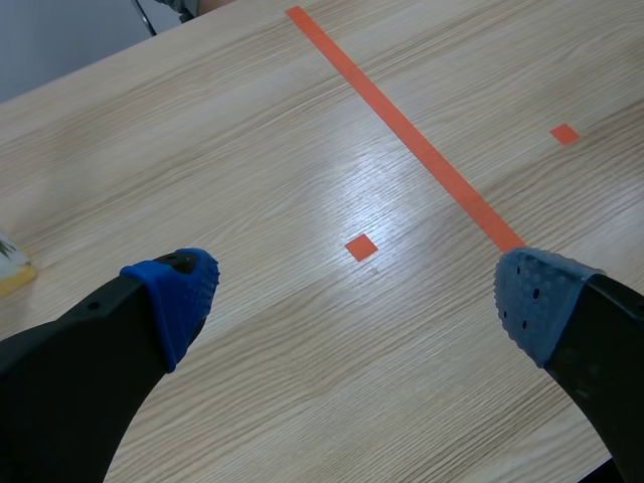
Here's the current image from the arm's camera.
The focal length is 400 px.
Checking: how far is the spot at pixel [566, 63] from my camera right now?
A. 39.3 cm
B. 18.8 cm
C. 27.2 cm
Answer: A
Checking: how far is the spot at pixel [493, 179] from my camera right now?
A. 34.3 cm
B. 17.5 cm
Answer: A
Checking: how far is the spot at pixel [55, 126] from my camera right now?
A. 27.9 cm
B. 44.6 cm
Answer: B
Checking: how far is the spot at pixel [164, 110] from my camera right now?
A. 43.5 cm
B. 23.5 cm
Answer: A
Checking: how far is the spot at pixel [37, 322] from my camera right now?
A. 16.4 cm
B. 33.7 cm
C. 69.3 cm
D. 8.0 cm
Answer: B
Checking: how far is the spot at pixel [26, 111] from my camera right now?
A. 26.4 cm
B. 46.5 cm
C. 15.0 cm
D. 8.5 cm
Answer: B
